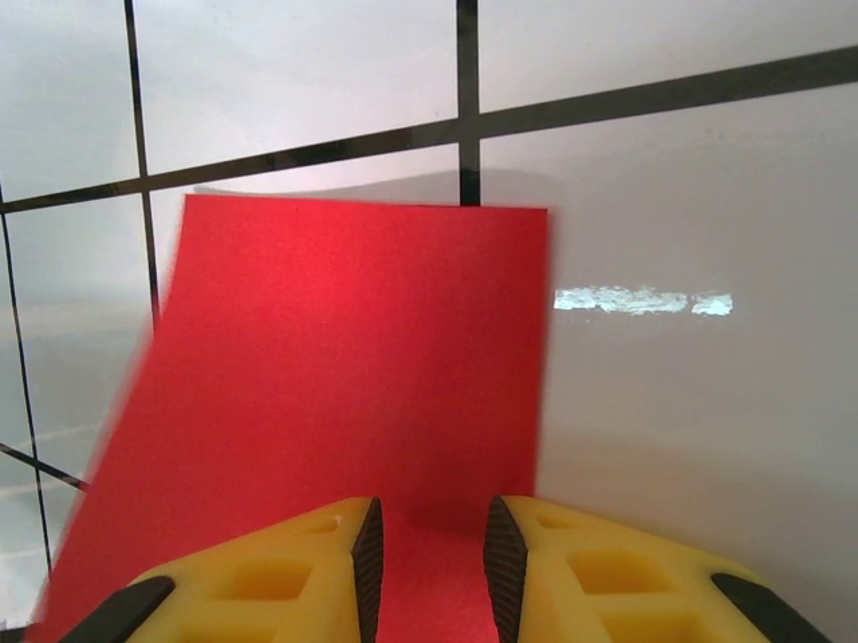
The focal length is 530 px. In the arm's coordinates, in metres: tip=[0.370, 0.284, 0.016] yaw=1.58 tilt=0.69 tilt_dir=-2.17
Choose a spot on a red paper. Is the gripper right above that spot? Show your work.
Red paper: at (346, 348)
Spot straight below the gripper: (450, 515)
Gap right in the picture ≈ -0.023 m
Gap up in the picture ≈ 0.029 m
Picture right, in the arm's axes = (cos(yaw), sin(yaw)) = (cos(1.58), sin(1.58)) = (-0.009, 1.000)
Picture up, in the arm's axes = (-sin(yaw), cos(yaw)) = (-1.000, -0.009)
Move = gap right · picture right + gap up · picture up = -0.023 · (-0.009, 1.000) + 0.029 · (-1.000, -0.009) = (-0.029, -0.023) m
Target = tip + move = (0.370, 0.284) + (-0.029, -0.023) = (0.341, 0.261) m
Distance to move = √((-0.029)² + (-0.023)²) = 0.037 m
Lined up (within 0.02 m)? 0.037 ≥ 0.02, so no
